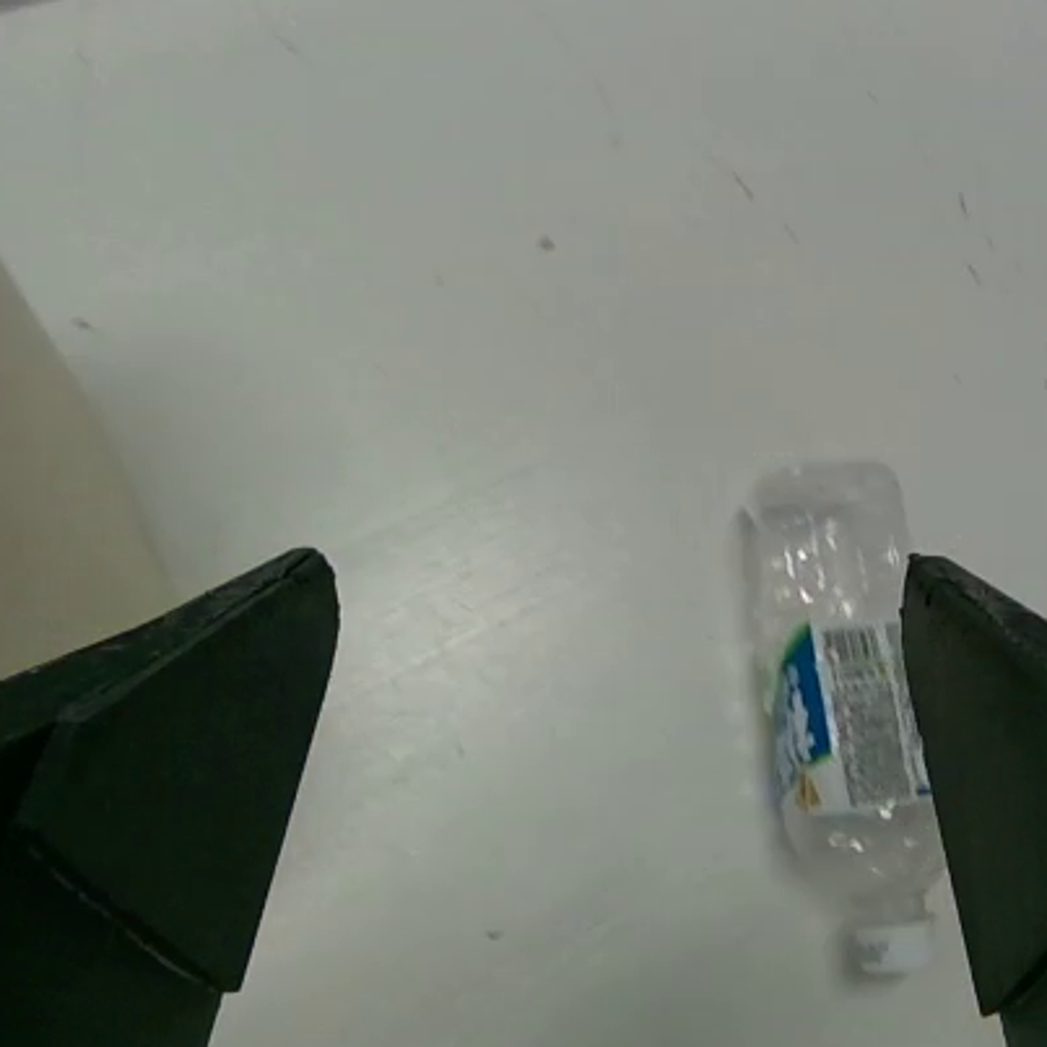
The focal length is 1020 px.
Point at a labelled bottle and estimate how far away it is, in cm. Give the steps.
Location: (830, 544)
Edge pixels: (816, 466), (874, 972)
Apparent span = sqrt((874 - 816)^2 + (972 - 466)^2) = 509 px
Physical span ≈ 21.5 cm
Depth = focal length * physical span / apparent span = 1020 * 21.5 / 509 = 43.1 cm
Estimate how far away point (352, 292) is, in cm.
46.2
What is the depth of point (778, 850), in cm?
42.0
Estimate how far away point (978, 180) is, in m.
0.565
